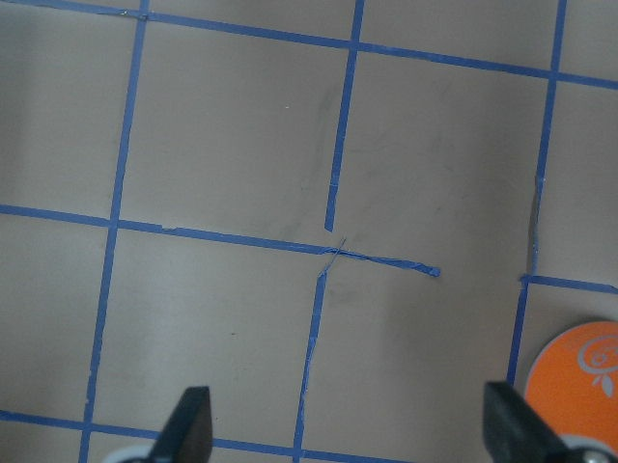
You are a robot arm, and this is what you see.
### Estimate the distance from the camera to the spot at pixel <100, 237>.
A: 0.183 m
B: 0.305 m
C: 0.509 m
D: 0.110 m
C

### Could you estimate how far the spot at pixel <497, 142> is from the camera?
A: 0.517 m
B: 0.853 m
A

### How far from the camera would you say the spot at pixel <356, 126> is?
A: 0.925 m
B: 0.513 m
B

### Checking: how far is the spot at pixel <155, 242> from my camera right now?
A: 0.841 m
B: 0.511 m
B

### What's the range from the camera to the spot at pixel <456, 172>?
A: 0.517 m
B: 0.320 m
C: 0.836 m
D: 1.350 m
A

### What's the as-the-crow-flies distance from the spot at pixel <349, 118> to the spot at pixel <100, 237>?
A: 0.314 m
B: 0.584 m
A

